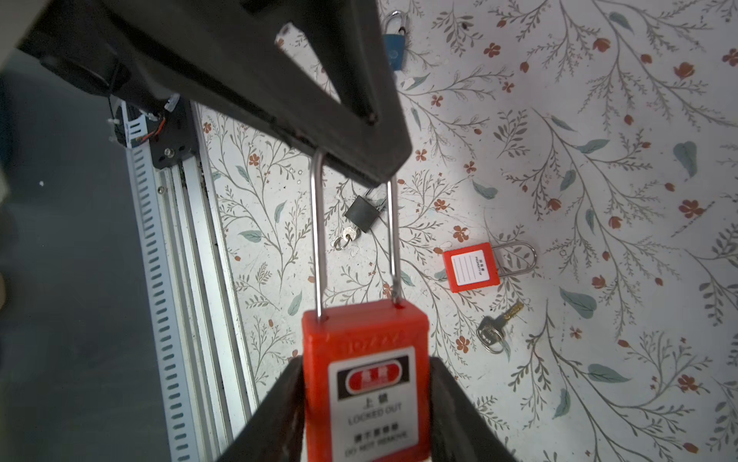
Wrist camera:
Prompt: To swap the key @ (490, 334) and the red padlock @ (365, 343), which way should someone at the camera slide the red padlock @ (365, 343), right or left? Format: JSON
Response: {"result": "right"}

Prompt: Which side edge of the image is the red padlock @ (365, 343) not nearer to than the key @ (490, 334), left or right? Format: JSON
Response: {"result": "right"}

